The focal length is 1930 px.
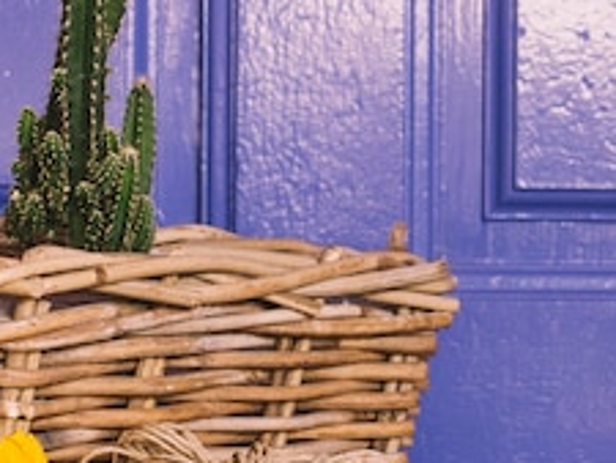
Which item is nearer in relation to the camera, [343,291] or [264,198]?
[343,291]

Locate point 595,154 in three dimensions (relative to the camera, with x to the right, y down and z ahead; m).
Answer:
(0.23, -0.06, 1.51)

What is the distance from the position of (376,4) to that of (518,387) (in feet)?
1.05

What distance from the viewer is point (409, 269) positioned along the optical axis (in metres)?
1.15

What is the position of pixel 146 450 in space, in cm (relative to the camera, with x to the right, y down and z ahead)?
(-9, 12, 108)

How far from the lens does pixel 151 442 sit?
1078 mm

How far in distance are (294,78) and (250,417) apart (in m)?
0.46

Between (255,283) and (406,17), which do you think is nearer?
(255,283)

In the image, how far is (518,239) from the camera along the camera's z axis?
152cm

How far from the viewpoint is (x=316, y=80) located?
152 cm

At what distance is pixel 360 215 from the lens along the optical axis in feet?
4.99

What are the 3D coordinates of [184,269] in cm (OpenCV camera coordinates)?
(-7, 2, 109)

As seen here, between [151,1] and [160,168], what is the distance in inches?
5.2

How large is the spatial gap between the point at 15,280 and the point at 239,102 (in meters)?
0.50

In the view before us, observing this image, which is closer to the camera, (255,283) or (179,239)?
(255,283)

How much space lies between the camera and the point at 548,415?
1511 mm

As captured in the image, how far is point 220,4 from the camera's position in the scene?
1519 mm

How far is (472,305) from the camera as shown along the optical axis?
151 cm

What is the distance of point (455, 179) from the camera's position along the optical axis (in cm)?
152

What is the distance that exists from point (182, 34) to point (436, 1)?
202mm

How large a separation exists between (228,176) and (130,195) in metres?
0.41
